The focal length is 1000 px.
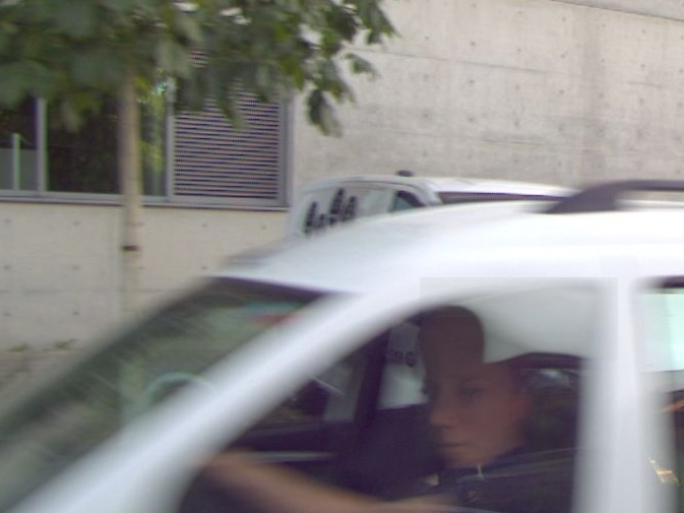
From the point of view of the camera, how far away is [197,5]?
489 cm

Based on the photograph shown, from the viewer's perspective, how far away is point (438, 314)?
2202 mm

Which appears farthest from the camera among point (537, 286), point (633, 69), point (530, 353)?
point (633, 69)

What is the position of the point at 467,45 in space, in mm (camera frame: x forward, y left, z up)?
(12408, -1557, 2518)

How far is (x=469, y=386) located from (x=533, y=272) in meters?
1.17

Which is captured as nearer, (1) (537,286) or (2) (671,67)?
(1) (537,286)

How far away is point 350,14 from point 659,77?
316 inches

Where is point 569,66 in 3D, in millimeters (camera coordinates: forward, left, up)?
(12842, -2958, 2396)

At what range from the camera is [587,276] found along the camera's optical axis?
199cm

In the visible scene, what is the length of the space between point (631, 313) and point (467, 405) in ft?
4.18

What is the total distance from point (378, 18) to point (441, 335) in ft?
16.4

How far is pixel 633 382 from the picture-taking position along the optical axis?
88.9 inches

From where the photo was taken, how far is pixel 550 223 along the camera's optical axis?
2627mm

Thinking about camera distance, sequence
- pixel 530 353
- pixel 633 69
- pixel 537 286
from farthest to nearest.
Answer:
pixel 633 69 → pixel 537 286 → pixel 530 353

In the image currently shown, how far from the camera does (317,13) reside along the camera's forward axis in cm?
676

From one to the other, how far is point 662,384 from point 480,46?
34.9 feet

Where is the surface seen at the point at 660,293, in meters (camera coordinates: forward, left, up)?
(1.95, -0.64, -0.07)

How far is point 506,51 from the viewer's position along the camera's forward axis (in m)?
12.6

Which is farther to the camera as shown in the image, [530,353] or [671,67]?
[671,67]

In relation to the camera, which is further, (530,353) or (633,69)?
(633,69)

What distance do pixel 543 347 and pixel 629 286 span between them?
0.28 metres

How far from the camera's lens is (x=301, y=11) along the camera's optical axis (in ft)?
20.2

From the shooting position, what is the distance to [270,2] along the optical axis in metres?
5.85
